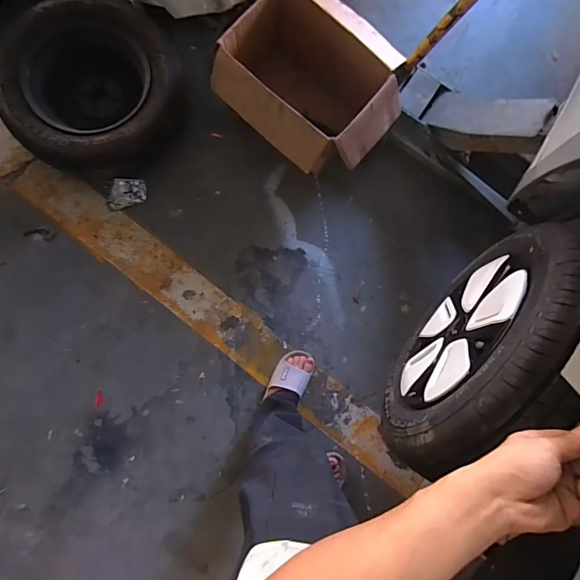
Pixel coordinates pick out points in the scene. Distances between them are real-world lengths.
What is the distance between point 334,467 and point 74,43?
56.47 inches

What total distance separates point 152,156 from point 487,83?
1.11 m

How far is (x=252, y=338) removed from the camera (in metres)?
1.22

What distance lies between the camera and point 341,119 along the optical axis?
4.135 feet

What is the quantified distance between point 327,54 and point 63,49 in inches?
29.45

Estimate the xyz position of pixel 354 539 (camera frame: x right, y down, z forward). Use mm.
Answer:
(54, 206, 337)

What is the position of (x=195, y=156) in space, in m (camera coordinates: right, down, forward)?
(-0.288, -0.410, 1.213)

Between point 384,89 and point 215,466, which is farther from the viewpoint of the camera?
point 215,466

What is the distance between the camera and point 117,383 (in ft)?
3.86

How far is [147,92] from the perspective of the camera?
110.7 cm

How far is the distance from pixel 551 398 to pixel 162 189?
3.634 ft

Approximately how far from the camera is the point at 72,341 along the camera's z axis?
1.16m

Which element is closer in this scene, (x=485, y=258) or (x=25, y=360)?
(x=485, y=258)

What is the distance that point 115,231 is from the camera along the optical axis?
1.20 meters

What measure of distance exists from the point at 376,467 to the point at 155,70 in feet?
4.31

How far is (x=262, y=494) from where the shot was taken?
60.8cm

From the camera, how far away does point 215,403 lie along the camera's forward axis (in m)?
1.19

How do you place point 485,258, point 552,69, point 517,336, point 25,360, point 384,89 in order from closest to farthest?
point 517,336
point 485,258
point 384,89
point 25,360
point 552,69

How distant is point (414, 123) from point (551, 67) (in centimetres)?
61.4

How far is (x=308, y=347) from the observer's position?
1.24 meters

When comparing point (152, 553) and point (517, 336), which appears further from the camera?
point (152, 553)

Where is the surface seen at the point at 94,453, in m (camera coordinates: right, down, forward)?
(-0.559, 0.465, 1.161)

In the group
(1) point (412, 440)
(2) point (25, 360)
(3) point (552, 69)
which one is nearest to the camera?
(1) point (412, 440)
